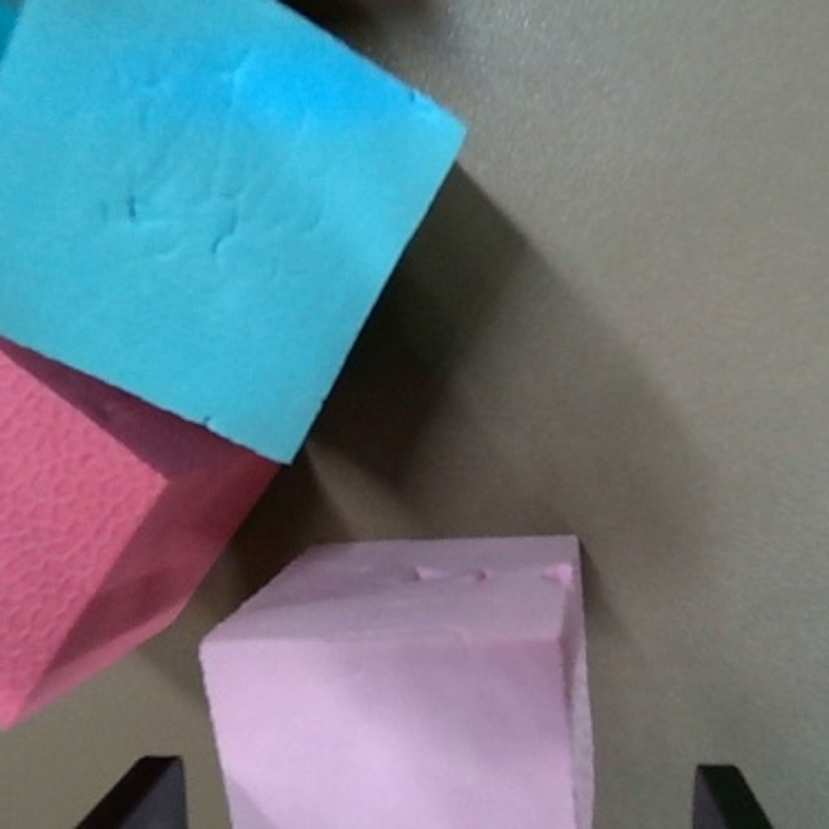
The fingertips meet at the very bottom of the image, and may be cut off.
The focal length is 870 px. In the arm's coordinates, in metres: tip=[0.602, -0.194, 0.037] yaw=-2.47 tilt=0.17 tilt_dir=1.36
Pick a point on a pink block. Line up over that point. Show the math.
Pink block: pixel (402, 718)
Where the gripper would land: (440, 808)
Offset right in the image ≈ -0.002 m
Offset up in the image ≈ 0.026 m
Image right, in the arm's axes = (cos(yaw), sin(yaw)) = (cos(-2.47), sin(-2.47)) = (-0.783, -0.622)
Image up, in the arm's axes = (-sin(yaw), cos(yaw)) = (0.622, -0.783)
Move = offset right · image right + offset up · image up = -0.002 · (-0.783, -0.622) + 0.026 · (0.622, -0.783) = (0.018, -0.019) m
Goal = tip + move = (0.602, -0.194) + (0.018, -0.019) = (0.620, -0.213) m
Distance to move = √(0.018² + (-0.019)²) = 0.026 m
Lined up before moving (within 0.02 m)? 0.026 ≥ 0.02, so no
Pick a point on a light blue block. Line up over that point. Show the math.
Light blue block: pixel (192, 192)
Where the gripper would land: (440, 808)
Offset right in the image ≈ -0.029 m
Offset up in the image ≈ 0.110 m
Image right, in the arm's axes = (cos(yaw), sin(yaw)) = (cos(-2.47), sin(-2.47)) = (-0.783, -0.622)
Image up, in the arm's axes = (-sin(yaw), cos(yaw)) = (0.622, -0.783)
Move = offset right · image right + offset up · image up = -0.029 · (-0.783, -0.622) + 0.110 · (0.622, -0.783) = (0.091, -0.068) m
Goal = tip + move = (0.602, -0.194) + (0.091, -0.068) = (0.693, -0.262) m
Distance to move = √(0.091² + (-0.068)²) = 0.114 m
Lined up before moving (within 0.02 m)? 0.114 ≥ 0.02, so no
